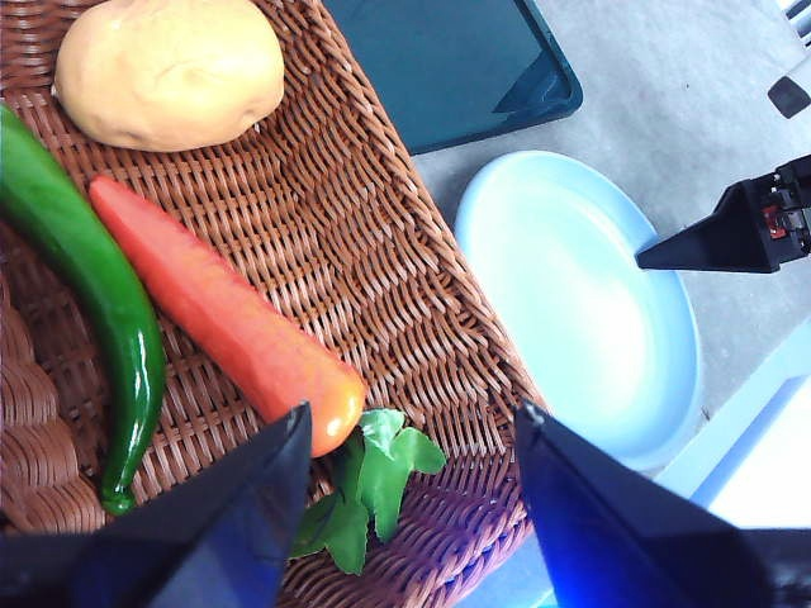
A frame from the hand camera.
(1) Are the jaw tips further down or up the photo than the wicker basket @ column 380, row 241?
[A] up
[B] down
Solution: B
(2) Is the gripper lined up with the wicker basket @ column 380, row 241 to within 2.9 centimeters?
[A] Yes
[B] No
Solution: A
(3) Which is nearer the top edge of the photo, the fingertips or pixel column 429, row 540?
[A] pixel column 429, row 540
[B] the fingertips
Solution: B
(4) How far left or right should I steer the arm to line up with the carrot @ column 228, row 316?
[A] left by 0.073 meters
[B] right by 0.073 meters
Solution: A
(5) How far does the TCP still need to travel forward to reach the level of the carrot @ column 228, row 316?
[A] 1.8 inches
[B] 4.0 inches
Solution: B
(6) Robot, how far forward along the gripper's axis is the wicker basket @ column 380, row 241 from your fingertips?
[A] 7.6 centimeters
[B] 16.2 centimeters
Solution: B
